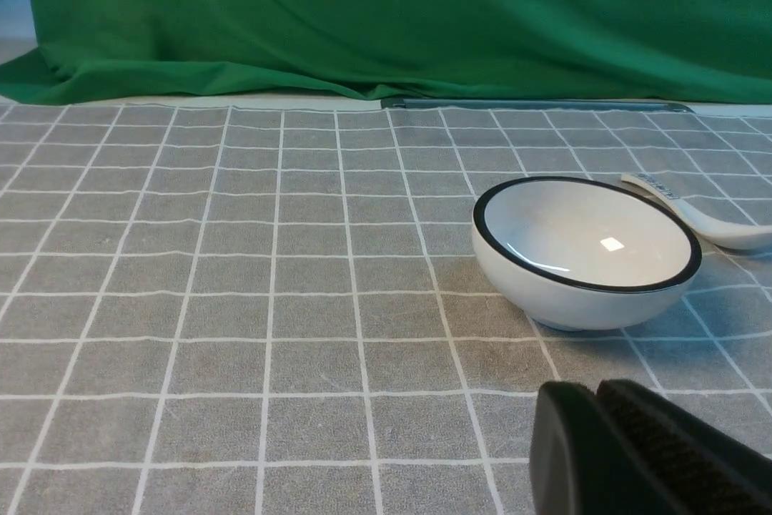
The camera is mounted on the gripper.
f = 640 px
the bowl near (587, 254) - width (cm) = 11.1
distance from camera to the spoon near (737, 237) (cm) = 41.8
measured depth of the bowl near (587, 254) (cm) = 37.5
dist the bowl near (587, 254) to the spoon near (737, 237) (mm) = 120
